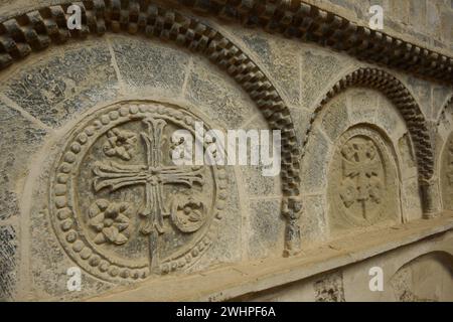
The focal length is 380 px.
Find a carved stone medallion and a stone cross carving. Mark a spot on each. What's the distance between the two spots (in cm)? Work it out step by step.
Carved stone medallion: pixel (134, 193), depth: about 138.9 cm
Stone cross carving: pixel (148, 178), depth: about 140.1 cm
Offset in the image plane: about 7.4 cm
Depth offset = 140.1 - 138.9 = 1.2 cm
Total distance = sqrt(offset in the image plane^2 + depth offset^2) = sqrt(7.4^2 + 1.2^2) = 7.5 cm
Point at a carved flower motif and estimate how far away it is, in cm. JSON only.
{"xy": [109, 221], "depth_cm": 133.7}
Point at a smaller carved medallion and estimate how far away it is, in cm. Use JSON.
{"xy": [360, 180], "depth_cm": 206.2}
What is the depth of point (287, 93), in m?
1.71
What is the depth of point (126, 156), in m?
1.37
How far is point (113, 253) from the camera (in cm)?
135.3
